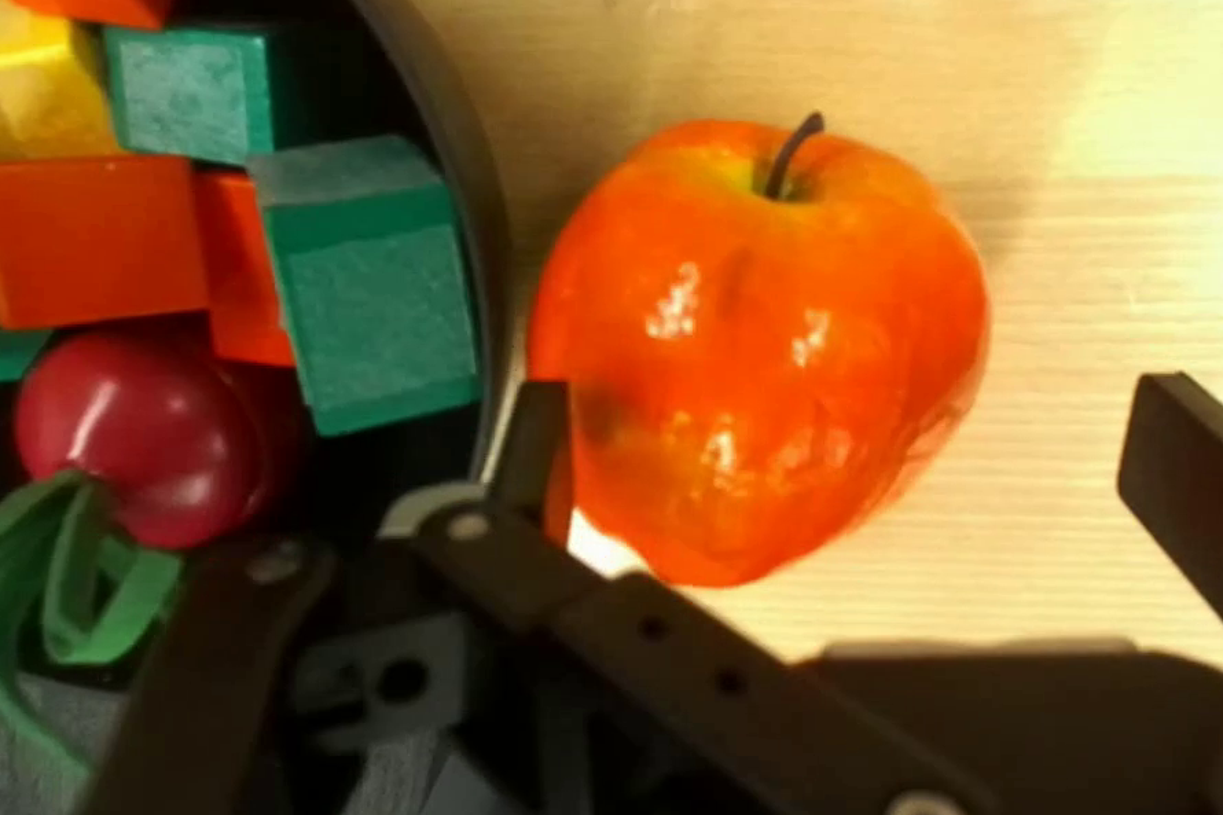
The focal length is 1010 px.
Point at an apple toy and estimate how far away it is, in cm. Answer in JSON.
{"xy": [760, 344], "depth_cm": 16.7}
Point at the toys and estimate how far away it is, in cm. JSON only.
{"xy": [88, 243], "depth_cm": 20.3}
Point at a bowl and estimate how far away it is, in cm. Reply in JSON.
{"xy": [461, 139], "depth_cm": 18.7}
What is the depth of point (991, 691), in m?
0.090
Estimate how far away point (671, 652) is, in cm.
8.6
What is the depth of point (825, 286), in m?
0.170
